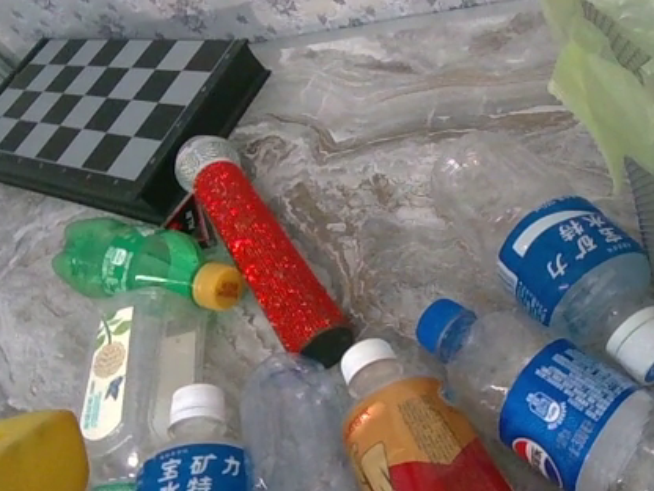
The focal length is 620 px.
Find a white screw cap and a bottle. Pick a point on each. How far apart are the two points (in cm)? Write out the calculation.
White screw cap: pixel (371, 350), depth: about 32.6 cm
Bottle: pixel (571, 266), depth: about 28.4 cm
Difference in the image plane: about 10.5 cm
Depth difference = 32.6 - 28.4 = 4.2 cm
Total distance = sqrt(difference in the image plane^2 + depth difference^2) = sqrt(10.5^2 + 4.2^2) = 11.3 cm
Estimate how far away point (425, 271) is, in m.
0.39
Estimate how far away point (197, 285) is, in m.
0.40
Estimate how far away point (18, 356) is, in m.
0.49
